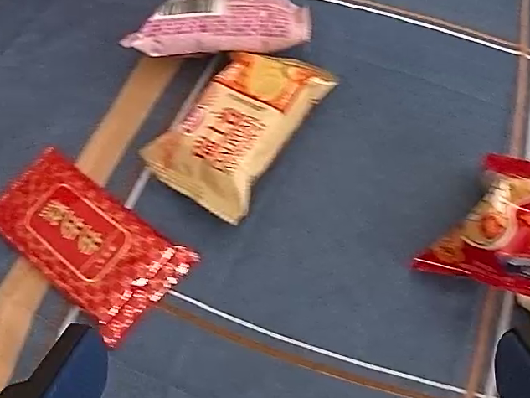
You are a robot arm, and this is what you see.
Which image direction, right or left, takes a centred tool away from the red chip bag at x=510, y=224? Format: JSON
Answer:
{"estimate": "left"}
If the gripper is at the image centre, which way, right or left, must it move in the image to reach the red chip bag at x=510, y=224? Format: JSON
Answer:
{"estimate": "right"}
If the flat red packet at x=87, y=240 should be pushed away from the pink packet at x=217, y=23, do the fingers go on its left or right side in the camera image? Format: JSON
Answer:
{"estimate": "right"}
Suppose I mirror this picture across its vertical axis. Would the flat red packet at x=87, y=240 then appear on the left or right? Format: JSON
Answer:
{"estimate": "right"}
